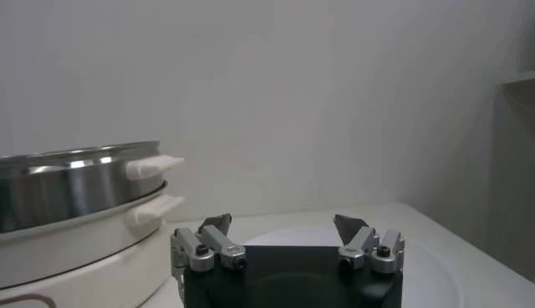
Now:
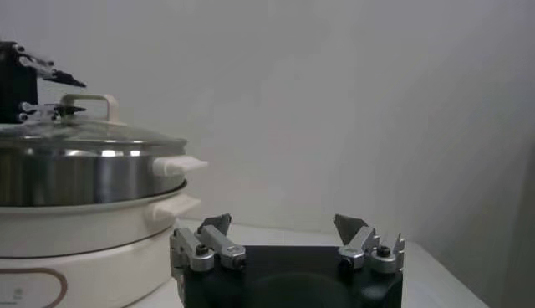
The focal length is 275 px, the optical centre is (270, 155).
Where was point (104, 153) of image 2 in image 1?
[72, 165]
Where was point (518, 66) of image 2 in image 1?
[471, 18]
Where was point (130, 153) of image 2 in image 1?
[101, 161]
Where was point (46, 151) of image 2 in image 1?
[6, 174]
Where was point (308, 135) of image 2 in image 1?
[283, 117]
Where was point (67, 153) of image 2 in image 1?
[31, 171]
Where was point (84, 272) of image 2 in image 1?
[74, 289]
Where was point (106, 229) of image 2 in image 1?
[89, 242]
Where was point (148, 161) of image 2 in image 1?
[120, 166]
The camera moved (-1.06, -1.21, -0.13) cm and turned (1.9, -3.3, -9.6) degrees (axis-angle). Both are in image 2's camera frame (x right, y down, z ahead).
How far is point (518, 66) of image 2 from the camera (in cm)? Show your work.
Same point in image 1: (471, 18)
Lens distortion: small
Without the rotation = (471, 18) rotated by (-1.9, 3.3, 9.6) degrees = (514, 61)
Disparity in y = 61 − 66 = -5 px, too small to triangulate
Depth by eye ≈ 60.6 cm
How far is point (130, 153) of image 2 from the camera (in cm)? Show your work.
Same point in image 1: (101, 161)
Lens distortion: small
Without the rotation = (101, 161) rotated by (-1.9, 3.3, 9.6) degrees = (123, 144)
Disparity in y = 144 − 153 = -9 px, too small to triangulate
Depth by eye ≈ 33.2 cm
